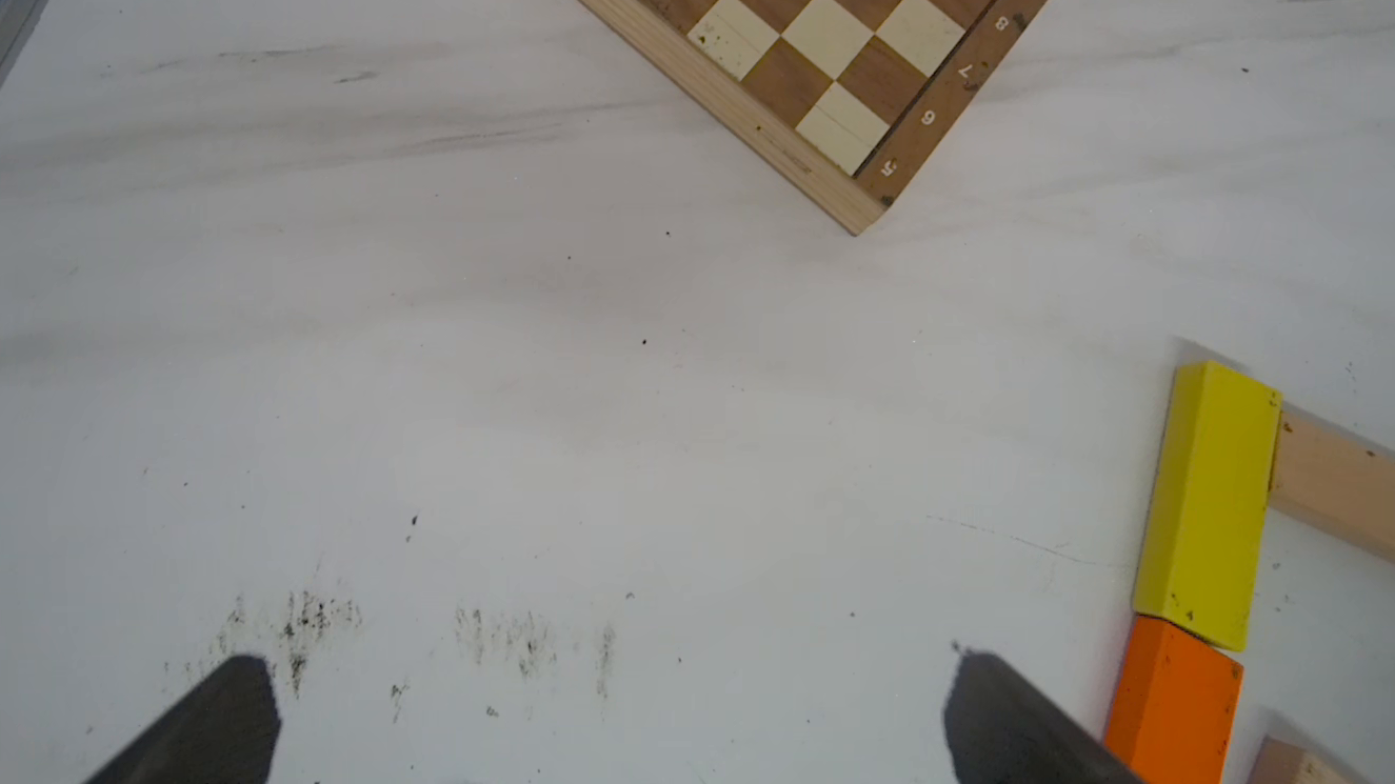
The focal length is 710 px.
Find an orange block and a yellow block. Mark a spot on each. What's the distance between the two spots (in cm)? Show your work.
Orange block: pixel (1182, 680), depth ≈ 23.0 cm
Yellow block: pixel (1210, 496), depth ≈ 24.5 cm
Difference in the image plane ≈ 5.6 cm
Depth difference = 24.5 - 23.0 = 1.5 cm
Total distance = √(difference in the image plane² + depth difference²) = √(5.6² + 1.5²) = 5.8 cm
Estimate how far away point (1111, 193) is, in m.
0.289
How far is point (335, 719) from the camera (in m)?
0.222
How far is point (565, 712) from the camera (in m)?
0.227
